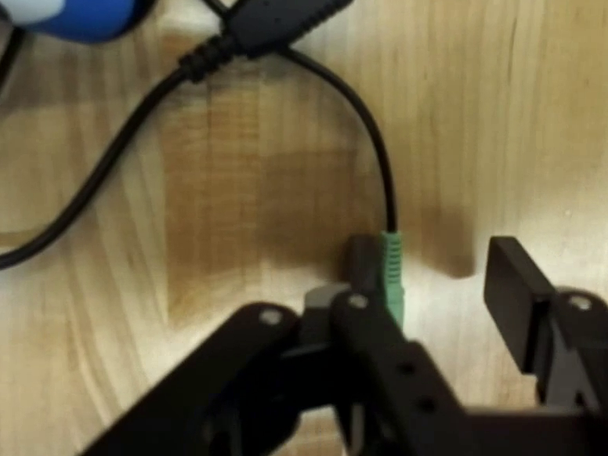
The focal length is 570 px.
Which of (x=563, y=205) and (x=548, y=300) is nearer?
(x=548, y=300)

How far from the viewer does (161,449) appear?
0.280 feet

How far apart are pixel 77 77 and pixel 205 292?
0.067 meters

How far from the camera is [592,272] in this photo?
0.616 ft

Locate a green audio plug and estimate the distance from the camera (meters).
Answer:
[392,275], 0.170 meters

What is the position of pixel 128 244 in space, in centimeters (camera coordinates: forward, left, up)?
(16.1, 4.8, -0.5)

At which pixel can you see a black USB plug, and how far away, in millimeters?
(295,4), 138 millimeters

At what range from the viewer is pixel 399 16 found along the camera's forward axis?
0.157 meters

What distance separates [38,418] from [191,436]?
103mm

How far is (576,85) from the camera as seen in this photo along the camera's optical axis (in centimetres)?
17.1

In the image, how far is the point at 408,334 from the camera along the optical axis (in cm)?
18.2

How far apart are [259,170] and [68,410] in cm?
8.8

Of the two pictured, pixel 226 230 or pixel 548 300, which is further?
pixel 226 230

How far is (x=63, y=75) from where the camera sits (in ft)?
0.485

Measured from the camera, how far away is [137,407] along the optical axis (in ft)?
0.308

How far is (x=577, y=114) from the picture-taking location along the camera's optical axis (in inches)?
6.81

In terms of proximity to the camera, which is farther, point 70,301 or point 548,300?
point 70,301

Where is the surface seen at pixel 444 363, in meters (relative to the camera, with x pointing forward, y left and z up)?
(0.187, -0.046, -0.044)
